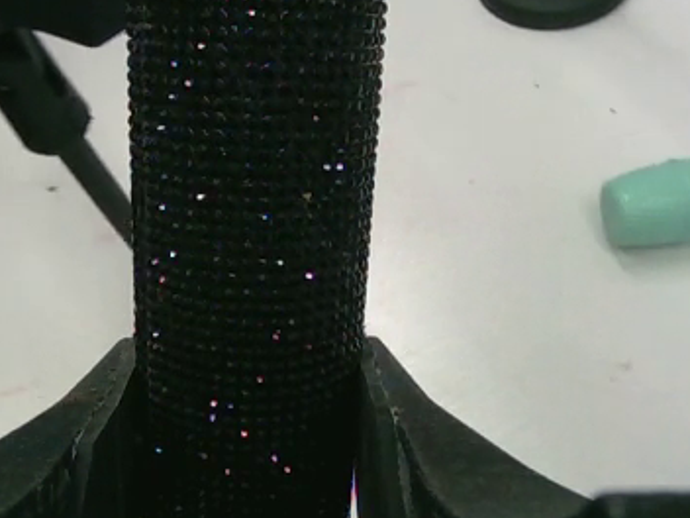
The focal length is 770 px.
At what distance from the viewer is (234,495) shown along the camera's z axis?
0.112 meters

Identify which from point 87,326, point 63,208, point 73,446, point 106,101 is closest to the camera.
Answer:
point 73,446

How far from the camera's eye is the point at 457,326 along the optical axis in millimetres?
439

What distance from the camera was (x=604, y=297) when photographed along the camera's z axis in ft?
1.421

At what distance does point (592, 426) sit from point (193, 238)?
33.9 centimetres

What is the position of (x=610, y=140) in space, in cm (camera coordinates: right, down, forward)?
(16.2, -7.3, 48.4)

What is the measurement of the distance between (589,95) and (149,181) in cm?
44.7

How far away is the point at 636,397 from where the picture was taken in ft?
1.323

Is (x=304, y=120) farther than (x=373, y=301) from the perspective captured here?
No

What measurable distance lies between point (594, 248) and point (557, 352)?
69mm

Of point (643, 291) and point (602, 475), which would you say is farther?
point (643, 291)

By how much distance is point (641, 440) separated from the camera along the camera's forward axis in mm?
392

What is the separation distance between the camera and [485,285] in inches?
17.68

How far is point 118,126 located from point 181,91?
1.615 ft

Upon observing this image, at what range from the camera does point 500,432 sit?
0.405m

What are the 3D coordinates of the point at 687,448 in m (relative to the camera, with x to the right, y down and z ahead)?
(0.166, 0.092, 0.387)

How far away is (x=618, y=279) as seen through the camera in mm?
437

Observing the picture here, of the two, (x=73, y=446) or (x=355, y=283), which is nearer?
(x=73, y=446)

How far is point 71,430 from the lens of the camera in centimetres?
9.4

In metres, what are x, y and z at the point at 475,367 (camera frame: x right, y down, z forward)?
(0.070, 0.059, 0.425)

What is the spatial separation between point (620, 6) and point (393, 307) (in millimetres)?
269

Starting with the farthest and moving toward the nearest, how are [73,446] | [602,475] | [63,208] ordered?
1. [63,208]
2. [602,475]
3. [73,446]
